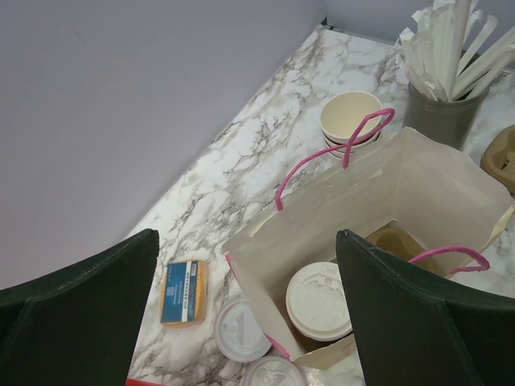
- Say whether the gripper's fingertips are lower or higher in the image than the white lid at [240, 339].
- higher
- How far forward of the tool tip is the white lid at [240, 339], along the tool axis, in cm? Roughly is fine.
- 6 centimeters
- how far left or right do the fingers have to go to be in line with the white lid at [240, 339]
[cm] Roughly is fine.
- left 2 centimeters
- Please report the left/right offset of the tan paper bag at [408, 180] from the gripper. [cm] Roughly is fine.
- right 17 centimeters
